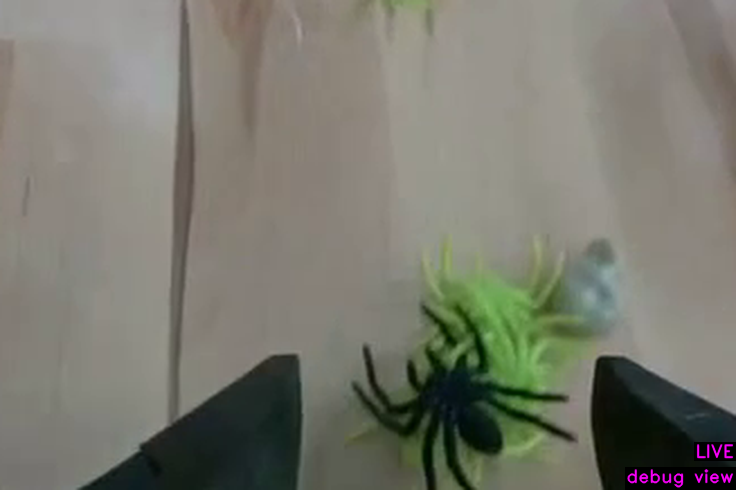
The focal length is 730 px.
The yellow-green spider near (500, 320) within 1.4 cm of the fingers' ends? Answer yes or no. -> no
